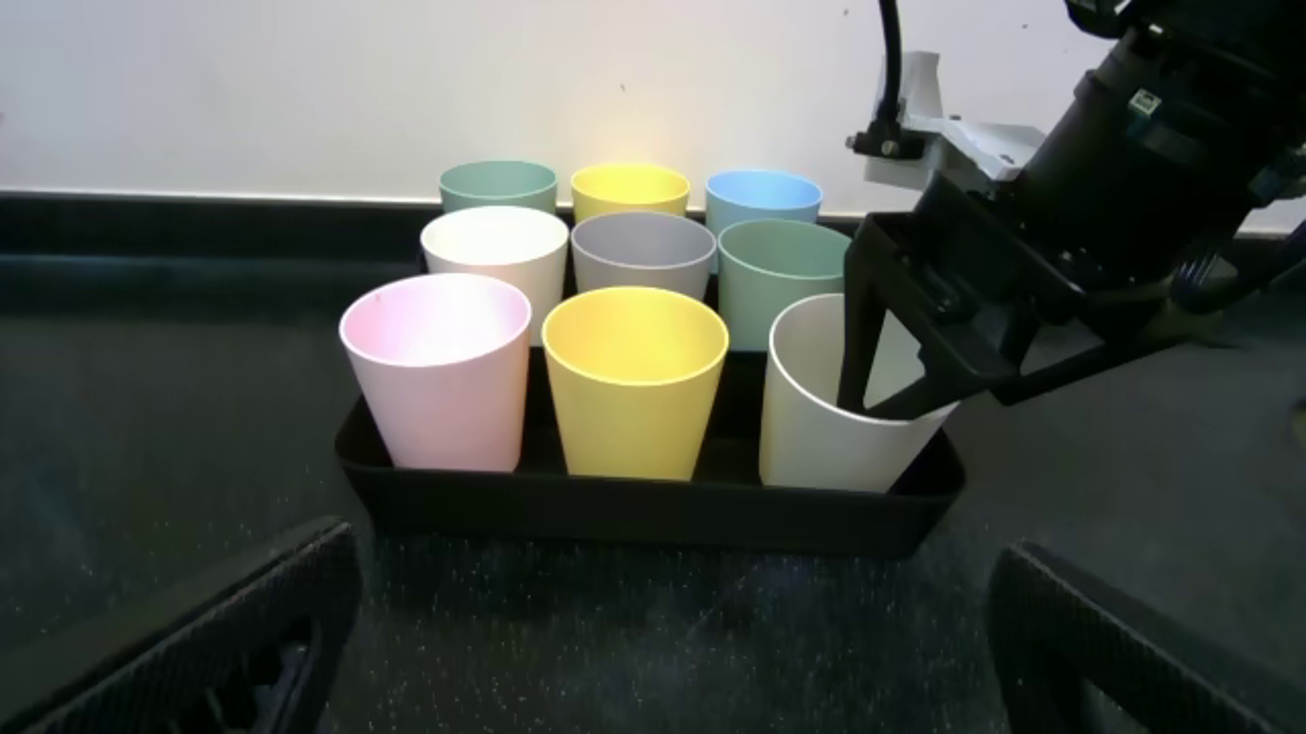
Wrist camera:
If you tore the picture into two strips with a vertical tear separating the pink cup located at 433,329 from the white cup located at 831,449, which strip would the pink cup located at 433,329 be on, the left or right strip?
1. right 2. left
2
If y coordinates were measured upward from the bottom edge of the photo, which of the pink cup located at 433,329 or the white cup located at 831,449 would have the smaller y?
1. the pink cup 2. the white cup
2
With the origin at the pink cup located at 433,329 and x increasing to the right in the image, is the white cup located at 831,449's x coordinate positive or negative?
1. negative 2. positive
2
